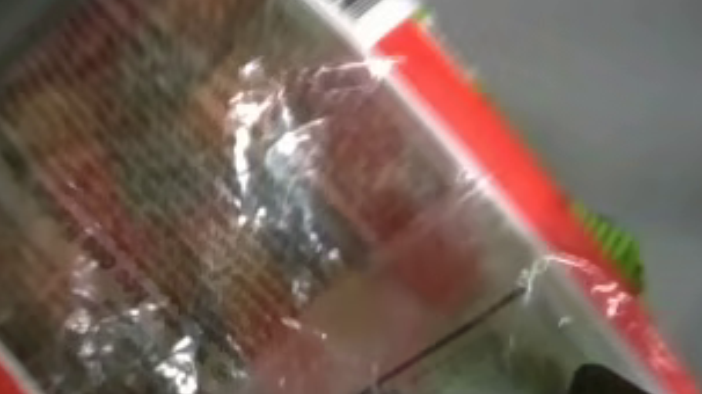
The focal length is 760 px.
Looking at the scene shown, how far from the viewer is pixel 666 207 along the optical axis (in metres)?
0.17

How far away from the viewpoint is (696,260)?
0.586 ft

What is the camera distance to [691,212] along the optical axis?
0.18 metres

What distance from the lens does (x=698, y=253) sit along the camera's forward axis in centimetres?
17.8

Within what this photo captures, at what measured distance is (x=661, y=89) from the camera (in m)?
0.17

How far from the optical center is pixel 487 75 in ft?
0.53

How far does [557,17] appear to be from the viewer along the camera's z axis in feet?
0.53

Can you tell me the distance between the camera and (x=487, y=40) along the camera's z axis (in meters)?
0.16

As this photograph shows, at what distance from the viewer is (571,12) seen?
0.16m
